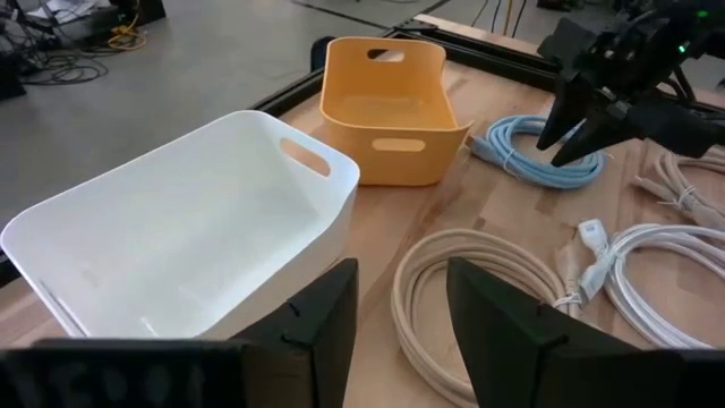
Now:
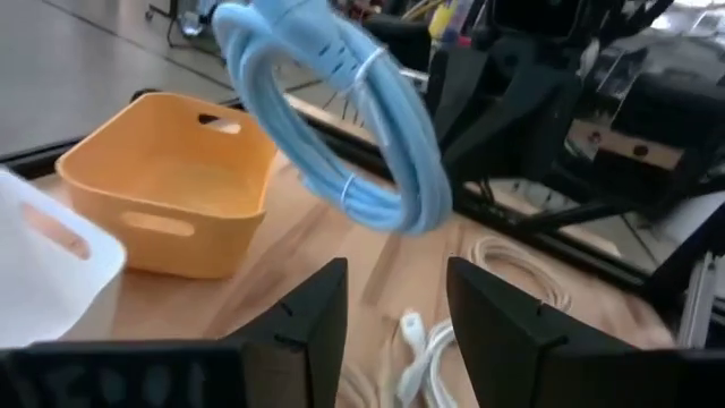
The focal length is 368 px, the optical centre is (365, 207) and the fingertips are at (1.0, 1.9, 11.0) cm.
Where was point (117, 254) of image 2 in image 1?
[354, 171]
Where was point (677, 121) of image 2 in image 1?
out of view
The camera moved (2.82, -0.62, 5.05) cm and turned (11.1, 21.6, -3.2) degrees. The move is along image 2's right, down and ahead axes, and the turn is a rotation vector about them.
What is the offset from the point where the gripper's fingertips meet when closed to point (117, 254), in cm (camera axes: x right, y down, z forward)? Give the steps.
Same point in image 1: (354, 171)
Lens distortion: small
Corrected for the turn = (354, 171) rotated by (-11.1, -21.6, 3.2) degrees = (206, 239)
Parallax in x = 206 - 117 = 89 px
Pixels from centre = 206 - 365 = -159 px
Depth = (focal length * move right - pixels from centre * move ahead) / parallax = (368 * 2.82 - (-159) * 5.05) / 89 = (1037.76 - (-802.95)) / 89 = 1840.71 / 89 = 20.7 cm
Right of the camera: about -14.2 cm
Down from the camera: about 2.7 cm
Offset = (right, down, depth) - fingertips = (-14.2, 2.7, 20.7) - (1.0, 1.9, 11.0) = (-15.2, 0.8, 9.7) cm
Would closing now pinch that exact spot? no
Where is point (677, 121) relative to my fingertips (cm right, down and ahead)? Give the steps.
Same point in image 1: out of view, so can't triangulate
Depth by eye: about 15.8 cm
Right of the camera: about 13.6 cm
Down from the camera: about -3.7 cm
Offset = (right, down, depth) - fingertips = (13.6, -3.7, 15.8) - (1.0, 1.9, 11.0) = (12.6, -5.6, 4.8) cm
Would closing now pinch that exact spot? no
